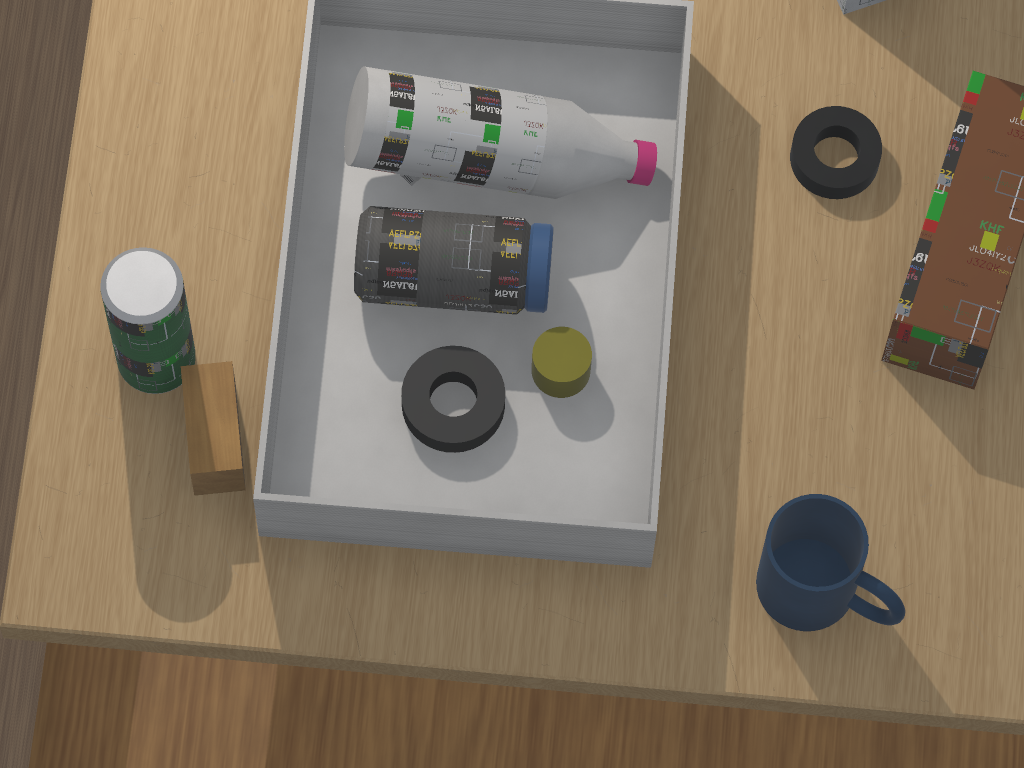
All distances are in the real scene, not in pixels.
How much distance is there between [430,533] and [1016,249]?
0.43 meters

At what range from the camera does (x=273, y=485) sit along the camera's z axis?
2.53 metres

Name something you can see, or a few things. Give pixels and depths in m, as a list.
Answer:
- cylinder [561, 362]: 2.533 m

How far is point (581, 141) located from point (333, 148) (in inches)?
7.10

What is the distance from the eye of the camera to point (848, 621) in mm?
2506

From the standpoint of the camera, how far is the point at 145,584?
250.8 centimetres

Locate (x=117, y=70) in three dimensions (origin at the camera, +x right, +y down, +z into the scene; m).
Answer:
(-0.273, -0.217, 2.641)

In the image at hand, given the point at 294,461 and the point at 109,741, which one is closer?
the point at 294,461

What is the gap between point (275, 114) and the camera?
8.630 ft

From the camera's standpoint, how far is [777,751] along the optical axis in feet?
11.07

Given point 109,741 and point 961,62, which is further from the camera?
point 109,741

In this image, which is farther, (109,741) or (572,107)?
(109,741)

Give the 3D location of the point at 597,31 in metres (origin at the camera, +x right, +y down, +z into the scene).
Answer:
(0.059, -0.243, 2.627)

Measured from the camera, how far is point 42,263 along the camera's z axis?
315.8 cm

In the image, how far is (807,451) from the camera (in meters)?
2.55

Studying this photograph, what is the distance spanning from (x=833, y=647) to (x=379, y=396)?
346 mm

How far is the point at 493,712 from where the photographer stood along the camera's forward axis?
338.2 cm

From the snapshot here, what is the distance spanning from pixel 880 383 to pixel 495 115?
0.32 m
